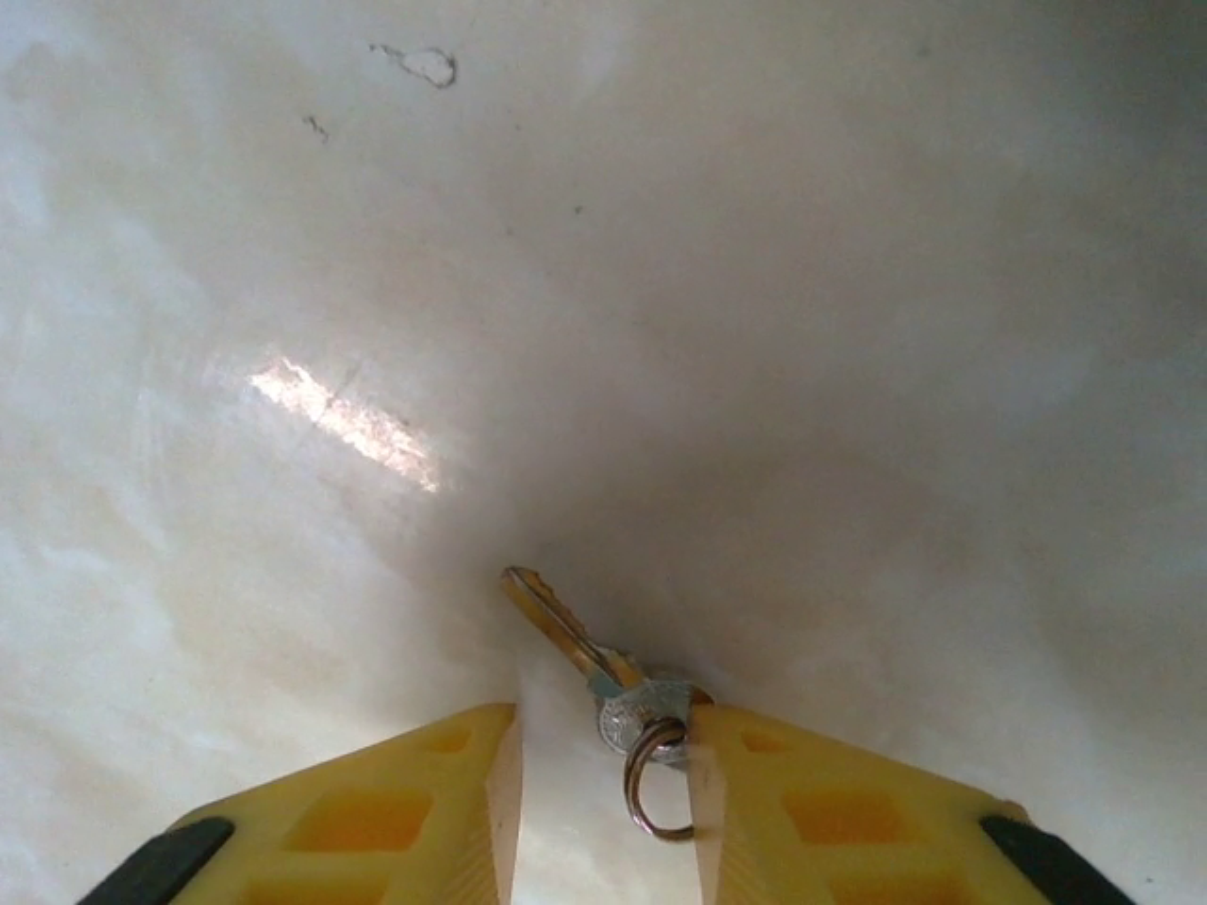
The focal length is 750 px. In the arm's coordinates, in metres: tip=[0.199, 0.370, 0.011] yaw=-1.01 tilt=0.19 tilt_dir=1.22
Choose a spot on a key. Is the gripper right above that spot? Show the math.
Key: at (598, 664)
Spot straight below the gripper: (608, 740)
Error right in the picture ~ -0.001 m
Error up in the picture ~ 0.011 m
Picture right, in the arm's axes = (cos(yaw), sin(yaw)) = (cos(-1.01), sin(-1.01)) = (0.532, -0.847)
Picture up, in the arm's axes = (-sin(yaw), cos(yaw)) = (0.847, 0.532)
Move = error right * picture right + error up * picture up = -0.001 * (0.532, -0.847) + 0.011 * (0.847, 0.532) = (0.009, 0.007) m
Target = tip + move = (0.199, 0.370) + (0.009, 0.007) = (0.208, 0.377) m
Distance to move = sqrt(0.009**2 + 0.007**2) = 0.011 m
Lined up (within 0.02 m)? 0.011 < 0.02, so yes
